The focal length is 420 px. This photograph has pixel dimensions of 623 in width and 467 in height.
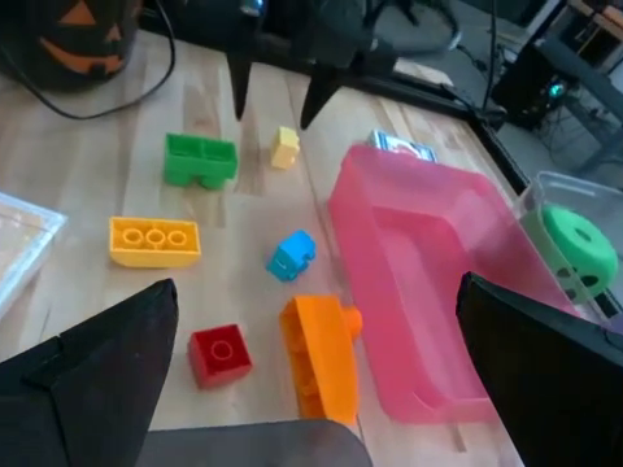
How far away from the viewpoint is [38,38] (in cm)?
32.9

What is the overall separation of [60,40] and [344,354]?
34.3 centimetres

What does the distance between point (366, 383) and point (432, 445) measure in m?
0.06

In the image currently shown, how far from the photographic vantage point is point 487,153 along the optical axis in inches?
27.16

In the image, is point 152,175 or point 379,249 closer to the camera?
point 379,249

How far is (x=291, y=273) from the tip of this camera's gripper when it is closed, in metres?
0.24

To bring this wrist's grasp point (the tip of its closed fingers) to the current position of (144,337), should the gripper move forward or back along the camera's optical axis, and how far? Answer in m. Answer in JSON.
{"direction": "back", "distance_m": 0.026}

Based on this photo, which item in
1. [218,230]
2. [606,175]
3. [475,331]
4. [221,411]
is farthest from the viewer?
[606,175]

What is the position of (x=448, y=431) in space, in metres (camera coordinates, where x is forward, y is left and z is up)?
(0.325, -0.103, -0.150)

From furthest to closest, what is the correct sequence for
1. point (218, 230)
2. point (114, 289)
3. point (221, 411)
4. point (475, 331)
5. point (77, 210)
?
point (218, 230), point (77, 210), point (114, 289), point (221, 411), point (475, 331)

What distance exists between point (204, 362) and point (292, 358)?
7.3 cm

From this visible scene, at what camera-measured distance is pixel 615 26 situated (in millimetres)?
2899

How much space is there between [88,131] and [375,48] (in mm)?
269

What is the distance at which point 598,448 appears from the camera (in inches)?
2.83

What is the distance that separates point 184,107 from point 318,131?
6.66 inches

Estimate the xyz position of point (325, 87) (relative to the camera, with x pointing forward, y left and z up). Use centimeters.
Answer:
(39.7, -1.2, 13.8)

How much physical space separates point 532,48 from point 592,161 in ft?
3.07

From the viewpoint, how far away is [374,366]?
0.33 metres

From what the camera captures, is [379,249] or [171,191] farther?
[171,191]

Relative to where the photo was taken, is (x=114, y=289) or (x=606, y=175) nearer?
(x=114, y=289)

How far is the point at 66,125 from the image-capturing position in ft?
1.21

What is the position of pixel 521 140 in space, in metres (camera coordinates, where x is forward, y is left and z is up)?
(3.072, -1.495, 0.665)

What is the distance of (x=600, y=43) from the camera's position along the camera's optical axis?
326.5cm

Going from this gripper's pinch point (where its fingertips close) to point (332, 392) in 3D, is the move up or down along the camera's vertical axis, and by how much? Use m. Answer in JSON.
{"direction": "down", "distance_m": 0.085}

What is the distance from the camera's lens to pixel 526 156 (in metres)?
2.93

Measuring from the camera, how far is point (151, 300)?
0.09m

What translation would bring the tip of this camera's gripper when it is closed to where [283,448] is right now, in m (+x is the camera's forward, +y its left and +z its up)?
(0.084, 0.017, -0.082)
